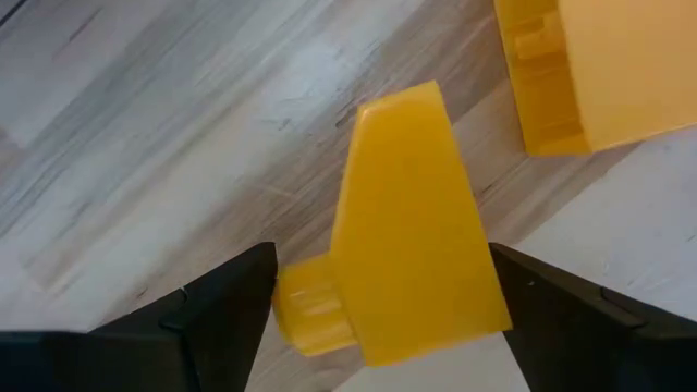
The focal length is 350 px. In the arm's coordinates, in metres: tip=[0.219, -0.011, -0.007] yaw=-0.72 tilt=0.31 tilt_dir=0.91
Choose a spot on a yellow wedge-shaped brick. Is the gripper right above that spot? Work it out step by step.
Yellow wedge-shaped brick: at (408, 230)
Going straight down, the gripper lands at: (383, 260)
Offset right in the picture: about 0.005 m
Offset up in the picture: about 0.012 m
Picture right, in the arm's axes = (cos(yaw), sin(yaw)) = (cos(-0.72), sin(-0.72)) = (0.752, -0.659)
Picture up, in the arm's axes = (-sin(yaw), cos(yaw)) = (0.659, 0.752)
Move = offset right * picture right + offset up * picture up = 0.005 * (0.752, -0.659) + 0.012 * (0.659, 0.752) = (0.012, 0.006) m
Target = tip + move = (0.219, -0.011) + (0.012, 0.006) = (0.231, -0.005) m
Distance to move = sqrt(0.012^2 + 0.006^2) = 0.013 m
Lined up (within 0.02 m)? 0.013 < 0.02, so yes
